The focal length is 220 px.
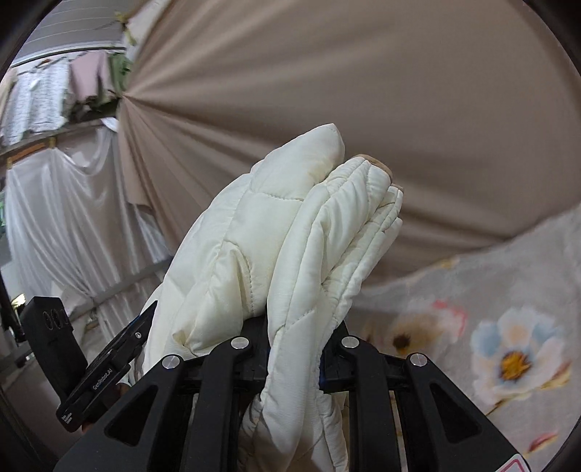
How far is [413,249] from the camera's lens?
0.422 metres

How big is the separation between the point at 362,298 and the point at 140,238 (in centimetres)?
78.6

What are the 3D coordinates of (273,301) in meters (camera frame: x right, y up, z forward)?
(-0.007, -0.021, 0.078)

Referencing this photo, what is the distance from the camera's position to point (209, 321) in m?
0.082

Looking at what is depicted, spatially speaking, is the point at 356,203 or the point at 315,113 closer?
the point at 356,203

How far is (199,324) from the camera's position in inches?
3.23

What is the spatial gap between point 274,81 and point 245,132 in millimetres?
133

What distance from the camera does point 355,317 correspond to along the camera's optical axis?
1.479 ft

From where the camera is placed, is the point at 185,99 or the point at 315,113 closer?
the point at 315,113

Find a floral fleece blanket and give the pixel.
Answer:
[501,327]

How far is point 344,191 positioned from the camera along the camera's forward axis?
3.60 inches

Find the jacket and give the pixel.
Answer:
(291, 254)

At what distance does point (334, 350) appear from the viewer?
78 mm

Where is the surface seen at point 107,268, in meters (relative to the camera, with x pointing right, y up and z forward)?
(-0.646, -0.087, 0.585)

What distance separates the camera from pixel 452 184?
31.8 cm

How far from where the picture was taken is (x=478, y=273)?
319mm

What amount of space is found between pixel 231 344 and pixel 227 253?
37 millimetres

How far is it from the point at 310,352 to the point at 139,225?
2.924 feet

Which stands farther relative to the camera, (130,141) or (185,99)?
(130,141)
